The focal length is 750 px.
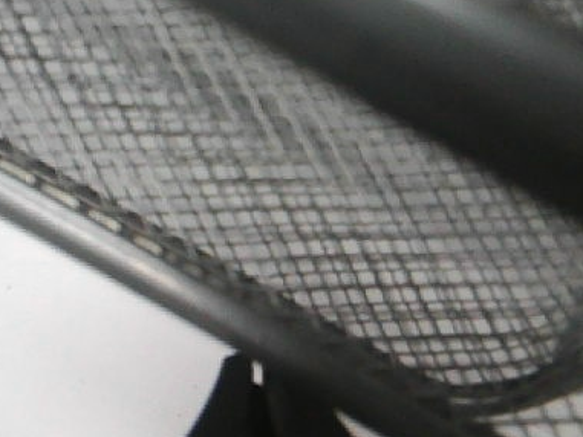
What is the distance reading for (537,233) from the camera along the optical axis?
19.1 cm

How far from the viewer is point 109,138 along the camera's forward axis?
0.621 feet

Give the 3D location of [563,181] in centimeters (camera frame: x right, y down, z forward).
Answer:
(3.2, -0.4, 9.1)

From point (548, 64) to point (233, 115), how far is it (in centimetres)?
11.5

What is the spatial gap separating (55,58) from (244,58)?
48 mm

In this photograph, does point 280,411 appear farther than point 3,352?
No

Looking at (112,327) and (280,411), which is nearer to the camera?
(280,411)

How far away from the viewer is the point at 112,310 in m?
0.189

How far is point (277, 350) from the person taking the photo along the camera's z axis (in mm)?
112

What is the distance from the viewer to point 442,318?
0.190m

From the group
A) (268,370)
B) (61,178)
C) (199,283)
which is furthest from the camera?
(61,178)

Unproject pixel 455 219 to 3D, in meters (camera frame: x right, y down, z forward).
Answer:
(0.041, 0.000, 0.192)

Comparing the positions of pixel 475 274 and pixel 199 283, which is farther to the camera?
pixel 475 274

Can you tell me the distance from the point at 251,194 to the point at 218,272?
0.182ft

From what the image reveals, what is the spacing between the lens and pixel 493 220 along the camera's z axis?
19.2cm

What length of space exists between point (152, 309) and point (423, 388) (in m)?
0.094

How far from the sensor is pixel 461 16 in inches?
3.33

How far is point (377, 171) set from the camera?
0.192 meters

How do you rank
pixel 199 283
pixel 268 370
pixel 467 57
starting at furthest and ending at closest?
pixel 199 283
pixel 268 370
pixel 467 57

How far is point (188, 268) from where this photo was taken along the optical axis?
139 mm

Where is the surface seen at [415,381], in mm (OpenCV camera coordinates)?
(18, 24, 114)

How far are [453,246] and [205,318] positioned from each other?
0.085 meters
